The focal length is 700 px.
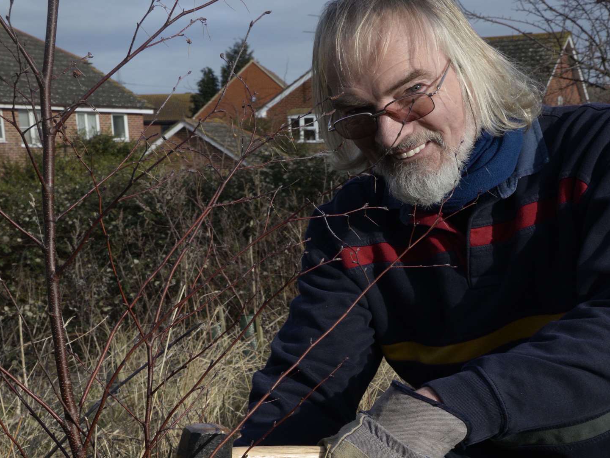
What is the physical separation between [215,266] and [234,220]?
1.44 meters

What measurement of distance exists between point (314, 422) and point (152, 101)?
4071 centimetres

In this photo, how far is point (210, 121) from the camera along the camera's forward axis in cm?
757

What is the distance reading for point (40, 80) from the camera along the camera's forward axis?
4.65 ft

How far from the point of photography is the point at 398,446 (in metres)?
1.24

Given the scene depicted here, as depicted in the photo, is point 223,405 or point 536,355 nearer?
point 536,355

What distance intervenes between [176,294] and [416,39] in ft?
15.2

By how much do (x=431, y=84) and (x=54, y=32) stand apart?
3.21ft

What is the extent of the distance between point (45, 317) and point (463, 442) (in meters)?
6.12

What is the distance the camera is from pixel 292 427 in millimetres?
1862

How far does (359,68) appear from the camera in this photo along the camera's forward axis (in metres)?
1.90

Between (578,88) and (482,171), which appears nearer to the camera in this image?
(482,171)

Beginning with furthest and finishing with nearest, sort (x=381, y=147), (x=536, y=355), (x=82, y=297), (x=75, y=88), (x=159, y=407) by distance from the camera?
1. (x=75, y=88)
2. (x=82, y=297)
3. (x=159, y=407)
4. (x=381, y=147)
5. (x=536, y=355)

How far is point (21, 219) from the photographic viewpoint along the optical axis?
8045mm

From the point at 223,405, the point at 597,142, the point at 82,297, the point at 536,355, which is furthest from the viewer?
the point at 82,297

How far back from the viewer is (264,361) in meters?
4.21

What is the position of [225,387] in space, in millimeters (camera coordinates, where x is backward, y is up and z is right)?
(-3606, -810, -404)

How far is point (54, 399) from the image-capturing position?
3.75m

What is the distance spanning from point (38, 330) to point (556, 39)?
5501 millimetres

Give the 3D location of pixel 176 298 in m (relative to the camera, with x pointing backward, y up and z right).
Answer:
(-4.36, -0.43, -0.79)

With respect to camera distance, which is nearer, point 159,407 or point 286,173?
point 159,407

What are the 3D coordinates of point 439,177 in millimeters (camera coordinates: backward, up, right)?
(-1887, 138, 361)

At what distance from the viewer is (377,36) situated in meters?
1.89
